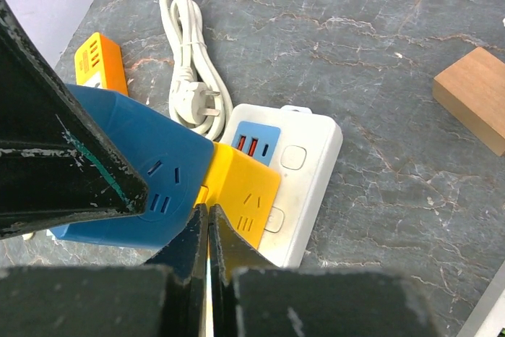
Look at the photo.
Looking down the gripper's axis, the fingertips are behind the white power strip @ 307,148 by 2.1 inches.
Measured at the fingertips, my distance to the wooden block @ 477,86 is 5.9 inches.
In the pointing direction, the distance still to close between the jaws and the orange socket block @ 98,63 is 9.3 inches.
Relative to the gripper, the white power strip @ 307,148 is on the right.
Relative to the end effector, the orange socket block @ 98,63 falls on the left.
